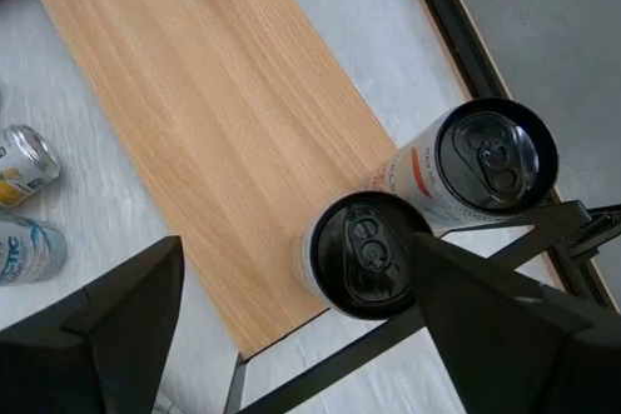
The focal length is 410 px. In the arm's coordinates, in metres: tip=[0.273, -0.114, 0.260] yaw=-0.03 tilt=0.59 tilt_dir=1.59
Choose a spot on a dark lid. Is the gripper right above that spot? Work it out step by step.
Dark lid: pixel (366, 228)
Where the gripper would land: (277, 278)
Gap right in the image ≈ 0.035 m
Gap up in the image ≈ 0.017 m
Image right, in the arm's axes = (cos(yaw), sin(yaw)) = (cos(-0.03), sin(-0.03)) = (1.000, -0.030)
Image up, in the arm's axes = (-sin(yaw), cos(yaw)) = (0.030, 1.000)
Move = gap right * image right + gap up * image up = 0.035 * (1.000, -0.030) + 0.017 * (0.030, 1.000) = (0.036, 0.016) m
Goal = tip + move = (0.273, -0.114) + (0.036, 0.016) = (0.309, -0.098) m
Length of the move = sqrt(0.036^2 + 0.016^2) = 0.039 m
Lined up (within 0.02 m)? 0.039 >= 0.02, so no
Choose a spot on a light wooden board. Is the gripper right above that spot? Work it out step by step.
Light wooden board: pixel (254, 139)
Where the gripper would land: (277, 278)
Gap right in the image ≈ -0.017 m
Gap up in the image ≈ 0.114 m
Image right, in the arm's axes = (cos(yaw), sin(yaw)) = (cos(-0.03), sin(-0.03)) = (1.000, -0.030)
Image up, in the arm's axes = (-sin(yaw), cos(yaw)) = (0.030, 1.000)
Move = gap right * image right + gap up * image up = -0.017 * (1.000, -0.030) + 0.114 * (0.030, 1.000) = (-0.014, 0.115) m
Goal = tip + move = (0.273, -0.114) + (-0.014, 0.115) = (0.259, 0.001) m
Length of the move = sqrt((-0.014)^2 + 0.115^2) = 0.116 m
Lined up (within 0.02 m)? 0.116 >= 0.02, so no
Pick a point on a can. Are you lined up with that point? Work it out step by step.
Can: pixel (472, 171)
Where the gripper would land: (277, 278)
Gap right in the image ≈ 0.084 m
Gap up in the image ≈ 0.043 m
Image right, in the arm's axes = (cos(yaw), sin(yaw)) = (cos(-0.03), sin(-0.03)) = (1.000, -0.030)
Image up, in the arm's axes = (-sin(yaw), cos(yaw)) = (0.030, 1.000)
Move = gap right * image right + gap up * image up = 0.084 * (1.000, -0.030) + 0.043 * (0.030, 1.000) = (0.085, 0.040) m
Goal = tip + move = (0.273, -0.114) + (0.085, 0.040) = (0.358, -0.074) m
Length of the move = sqrt(0.085^2 + 0.040^2) = 0.094 m
Lined up (within 0.02 m)? 0.094 >= 0.02, so no
